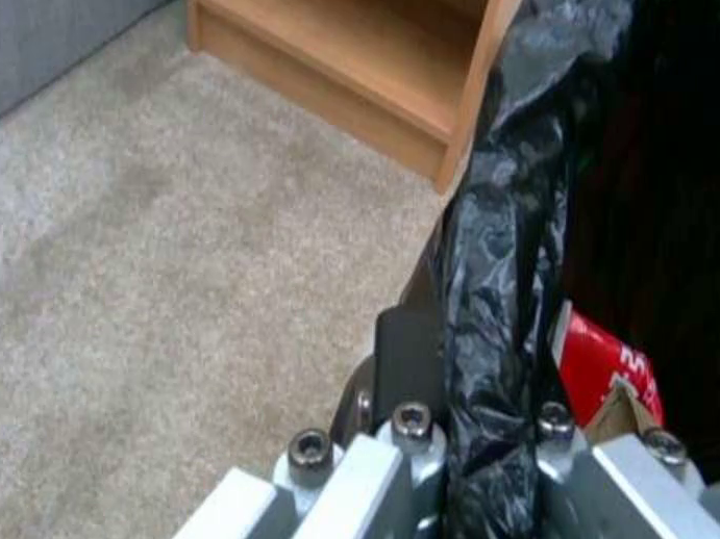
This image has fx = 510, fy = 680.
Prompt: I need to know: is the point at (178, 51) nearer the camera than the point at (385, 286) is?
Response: no

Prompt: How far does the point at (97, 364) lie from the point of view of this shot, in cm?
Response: roughly 44.3 cm

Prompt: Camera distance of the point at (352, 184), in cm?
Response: roughly 64.0 cm

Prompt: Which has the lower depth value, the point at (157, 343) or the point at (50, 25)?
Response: the point at (157, 343)

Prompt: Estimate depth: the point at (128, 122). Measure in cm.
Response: roughly 62.3 cm

